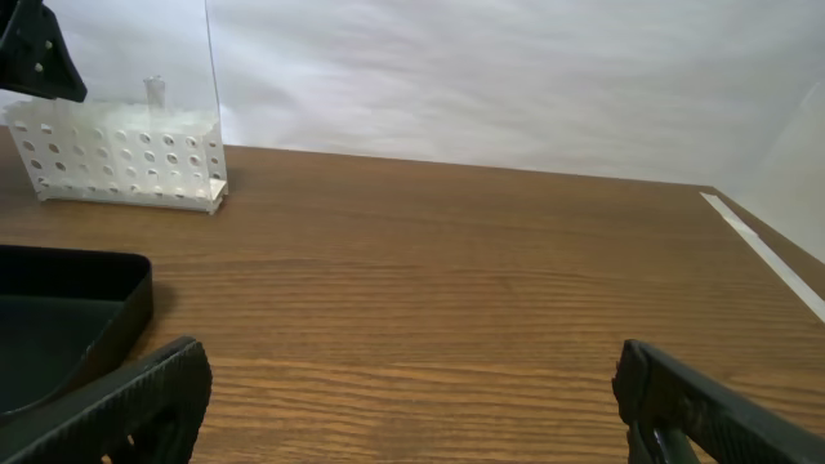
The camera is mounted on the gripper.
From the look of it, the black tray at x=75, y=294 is 32.1 centimetres from the camera.
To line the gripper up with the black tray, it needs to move 27.1 centimetres left.
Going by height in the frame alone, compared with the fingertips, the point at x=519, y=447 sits lower.
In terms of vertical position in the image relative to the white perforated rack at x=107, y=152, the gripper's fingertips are further down.
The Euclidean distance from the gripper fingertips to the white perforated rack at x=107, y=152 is 44.7 centimetres.
